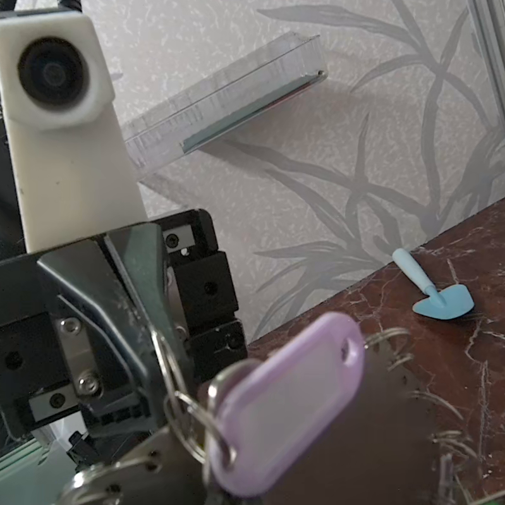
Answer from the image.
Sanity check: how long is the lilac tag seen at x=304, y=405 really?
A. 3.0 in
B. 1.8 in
B

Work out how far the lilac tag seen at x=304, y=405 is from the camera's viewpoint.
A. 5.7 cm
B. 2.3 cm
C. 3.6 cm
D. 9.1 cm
D

